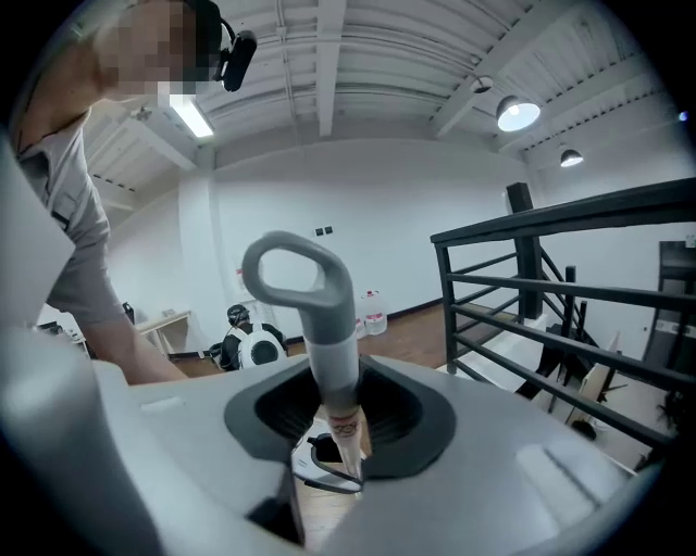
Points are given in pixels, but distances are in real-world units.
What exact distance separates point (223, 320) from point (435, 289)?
291.6 cm

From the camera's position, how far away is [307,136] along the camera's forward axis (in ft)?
6.010

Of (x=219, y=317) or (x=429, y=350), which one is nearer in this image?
(x=429, y=350)

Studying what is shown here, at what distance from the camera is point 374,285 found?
2.140 metres

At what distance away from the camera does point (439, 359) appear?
114.7 centimetres

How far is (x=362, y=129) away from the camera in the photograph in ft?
6.282

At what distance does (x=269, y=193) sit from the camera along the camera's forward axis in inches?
73.81

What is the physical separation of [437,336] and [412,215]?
157.6 centimetres

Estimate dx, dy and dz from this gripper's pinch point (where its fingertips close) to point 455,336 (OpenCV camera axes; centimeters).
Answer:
(62.5, 30.6, 70.1)

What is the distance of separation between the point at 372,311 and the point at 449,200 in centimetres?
204.3

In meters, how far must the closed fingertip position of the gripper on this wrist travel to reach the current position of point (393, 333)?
1.917

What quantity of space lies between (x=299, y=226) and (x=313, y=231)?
0.191m

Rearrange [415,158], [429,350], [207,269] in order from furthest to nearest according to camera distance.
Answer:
[415,158] > [207,269] > [429,350]

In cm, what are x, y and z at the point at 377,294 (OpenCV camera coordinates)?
(38.1, 26.5, 198.1)

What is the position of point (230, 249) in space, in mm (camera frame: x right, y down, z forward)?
(-1501, -309, 1856)

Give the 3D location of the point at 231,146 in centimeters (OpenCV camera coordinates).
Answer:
(-163.3, -180.3, 169.0)

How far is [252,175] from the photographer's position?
1.810m

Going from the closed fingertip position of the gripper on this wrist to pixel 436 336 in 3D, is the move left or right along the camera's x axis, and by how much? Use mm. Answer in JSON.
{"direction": "right", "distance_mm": 930}

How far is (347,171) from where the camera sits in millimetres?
1970

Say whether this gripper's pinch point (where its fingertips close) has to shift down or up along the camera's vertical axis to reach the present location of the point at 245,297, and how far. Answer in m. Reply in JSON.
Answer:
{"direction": "down", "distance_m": 0.223}

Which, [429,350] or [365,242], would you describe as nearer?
[429,350]

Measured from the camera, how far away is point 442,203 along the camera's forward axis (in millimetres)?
2165

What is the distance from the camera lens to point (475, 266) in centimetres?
85.6

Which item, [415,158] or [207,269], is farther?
[415,158]

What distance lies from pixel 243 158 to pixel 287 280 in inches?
71.34

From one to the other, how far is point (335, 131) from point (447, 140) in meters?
1.894

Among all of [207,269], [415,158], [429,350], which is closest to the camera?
[429,350]
